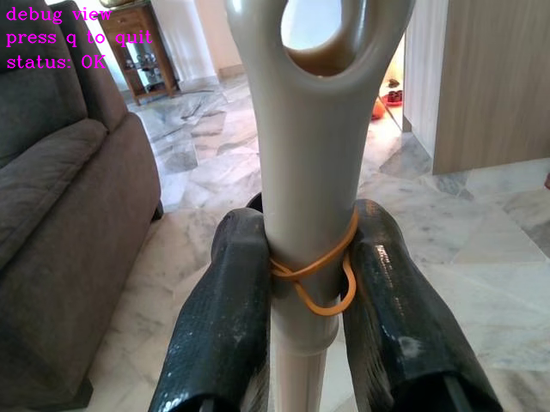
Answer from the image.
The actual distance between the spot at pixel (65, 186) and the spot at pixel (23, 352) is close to 0.40 metres.
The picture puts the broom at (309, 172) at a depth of 0.07 metres.
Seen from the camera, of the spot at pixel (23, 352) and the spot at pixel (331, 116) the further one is the spot at pixel (23, 352).
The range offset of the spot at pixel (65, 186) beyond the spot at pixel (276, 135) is 0.83 metres.
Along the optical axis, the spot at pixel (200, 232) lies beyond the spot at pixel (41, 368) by 0.58 metres.
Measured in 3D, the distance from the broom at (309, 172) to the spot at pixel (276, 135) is 0.01 metres.
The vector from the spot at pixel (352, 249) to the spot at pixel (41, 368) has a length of 1.01 metres.
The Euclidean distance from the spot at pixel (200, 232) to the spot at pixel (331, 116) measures 1.39 metres.
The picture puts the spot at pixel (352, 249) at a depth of 0.08 metres.
